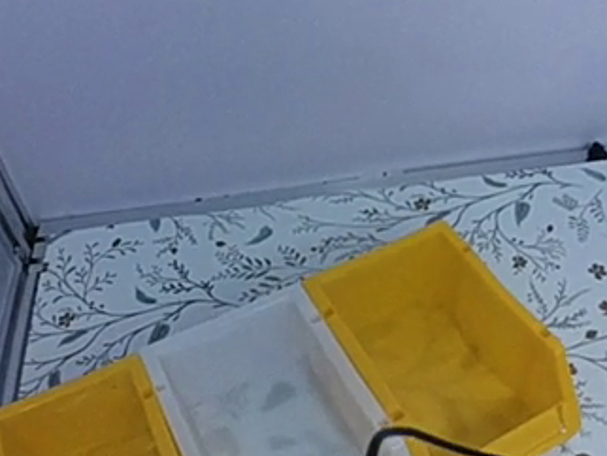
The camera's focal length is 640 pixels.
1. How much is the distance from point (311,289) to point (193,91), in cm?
around 22.5 cm
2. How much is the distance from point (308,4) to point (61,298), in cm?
around 33.7 cm
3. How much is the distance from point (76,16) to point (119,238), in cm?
around 21.5 cm
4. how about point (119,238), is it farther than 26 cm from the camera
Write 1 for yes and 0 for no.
1
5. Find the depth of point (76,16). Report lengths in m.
around 0.492 m
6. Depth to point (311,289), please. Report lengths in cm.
around 44.1 cm
